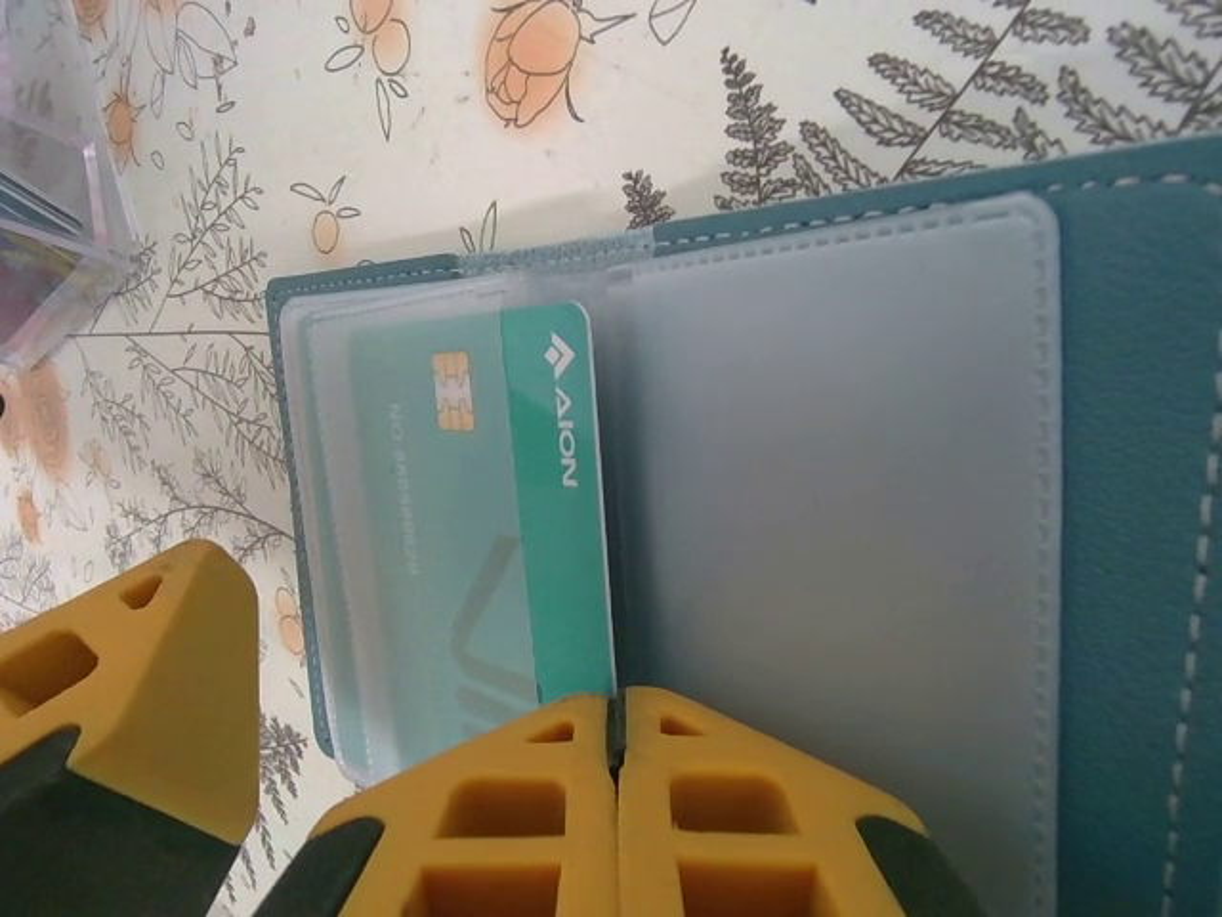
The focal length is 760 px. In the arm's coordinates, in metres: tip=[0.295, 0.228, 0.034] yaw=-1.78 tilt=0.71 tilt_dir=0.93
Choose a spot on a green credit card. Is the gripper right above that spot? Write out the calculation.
Green credit card: at (554, 516)
Spot straight below the gripper: (673, 692)
Offset right in the picture ≈ -0.010 m
Offset up in the picture ≈ 0.025 m
Picture right, in the arm's axes = (cos(yaw), sin(yaw)) = (cos(-1.78), sin(-1.78)) = (-0.208, -0.978)
Picture up, in the arm's axes = (-sin(yaw), cos(yaw)) = (0.978, -0.208)
Move = offset right · picture right + offset up · picture up = -0.010 · (-0.208, -0.978) + 0.025 · (0.978, -0.208) = (0.027, 0.005) m
New position = tip + move = (0.295, 0.228) + (0.027, 0.005) = (0.322, 0.233) m
Length of the move = √(0.027² + 0.005²) = 0.027 m
Lined up (within 0.02 m)? 0.027 ≥ 0.02, so no
